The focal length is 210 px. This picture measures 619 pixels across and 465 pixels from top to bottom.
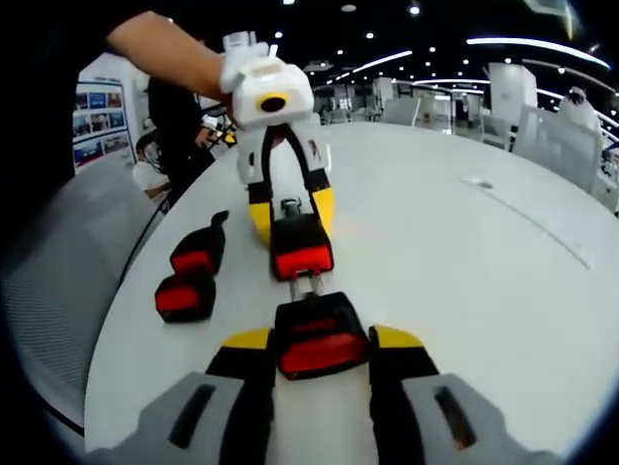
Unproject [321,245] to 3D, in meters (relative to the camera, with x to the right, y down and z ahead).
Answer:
(0.010, 0.010, 0.169)

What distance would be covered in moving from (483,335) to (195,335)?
0.214 meters

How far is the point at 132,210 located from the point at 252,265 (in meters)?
0.309

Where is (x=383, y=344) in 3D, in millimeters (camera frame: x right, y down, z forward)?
(35, 53, 85)

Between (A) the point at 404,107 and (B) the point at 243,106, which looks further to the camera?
(A) the point at 404,107

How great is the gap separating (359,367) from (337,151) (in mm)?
586

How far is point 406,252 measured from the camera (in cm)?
18.5

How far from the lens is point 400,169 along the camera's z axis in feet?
1.273

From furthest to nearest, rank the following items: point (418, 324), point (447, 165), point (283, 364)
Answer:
point (447, 165) → point (418, 324) → point (283, 364)

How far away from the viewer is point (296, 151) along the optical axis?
0.686ft

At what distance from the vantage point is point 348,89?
509.7 cm

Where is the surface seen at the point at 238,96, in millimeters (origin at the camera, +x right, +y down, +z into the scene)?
(-59, -112, 143)

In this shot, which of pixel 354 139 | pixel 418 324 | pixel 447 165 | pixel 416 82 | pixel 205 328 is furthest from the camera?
pixel 416 82

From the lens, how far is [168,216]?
0.370 metres

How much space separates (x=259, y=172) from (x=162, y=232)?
24.1 cm

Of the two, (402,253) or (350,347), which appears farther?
(402,253)

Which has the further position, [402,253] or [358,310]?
[402,253]

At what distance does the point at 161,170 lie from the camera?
977 mm

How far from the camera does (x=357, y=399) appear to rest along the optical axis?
8.8 cm

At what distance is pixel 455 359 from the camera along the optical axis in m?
0.091

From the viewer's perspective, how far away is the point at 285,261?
0.168 meters

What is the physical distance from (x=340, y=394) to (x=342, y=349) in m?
0.030

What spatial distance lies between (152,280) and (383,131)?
1027mm
